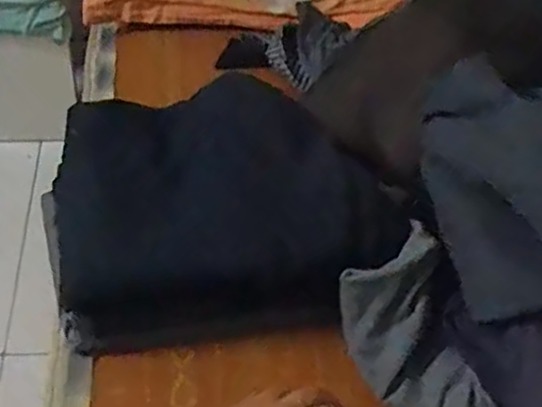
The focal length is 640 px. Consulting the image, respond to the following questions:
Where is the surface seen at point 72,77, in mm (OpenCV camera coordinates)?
(-426, -267, 1339)

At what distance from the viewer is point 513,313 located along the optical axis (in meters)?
0.659

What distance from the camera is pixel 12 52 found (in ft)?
4.246

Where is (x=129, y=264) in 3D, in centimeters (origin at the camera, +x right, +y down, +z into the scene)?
(-16.4, 7.0, 71.9)

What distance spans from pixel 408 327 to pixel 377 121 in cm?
31.1

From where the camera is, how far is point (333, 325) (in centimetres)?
72.6

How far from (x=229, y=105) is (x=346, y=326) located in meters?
0.302

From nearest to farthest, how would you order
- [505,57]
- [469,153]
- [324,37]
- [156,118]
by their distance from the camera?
1. [469,153]
2. [156,118]
3. [505,57]
4. [324,37]

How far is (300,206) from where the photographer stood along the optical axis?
731 mm

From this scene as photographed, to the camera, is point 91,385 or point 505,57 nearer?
point 91,385

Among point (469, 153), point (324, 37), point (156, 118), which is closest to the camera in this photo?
point (469, 153)

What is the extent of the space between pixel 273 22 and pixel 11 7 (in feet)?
1.643

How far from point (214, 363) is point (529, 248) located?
344mm

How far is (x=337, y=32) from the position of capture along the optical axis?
1171 millimetres

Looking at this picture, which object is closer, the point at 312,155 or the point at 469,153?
the point at 469,153

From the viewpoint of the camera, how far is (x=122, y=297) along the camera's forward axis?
2.352 feet

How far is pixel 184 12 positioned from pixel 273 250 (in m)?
0.656

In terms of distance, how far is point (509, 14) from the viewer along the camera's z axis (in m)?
0.959

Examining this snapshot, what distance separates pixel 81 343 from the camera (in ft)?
2.310

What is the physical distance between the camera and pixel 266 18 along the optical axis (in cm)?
125.5

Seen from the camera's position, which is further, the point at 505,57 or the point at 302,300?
the point at 505,57

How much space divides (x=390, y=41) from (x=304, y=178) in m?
0.323

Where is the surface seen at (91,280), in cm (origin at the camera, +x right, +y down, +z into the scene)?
(-20.8, 8.9, 71.5)
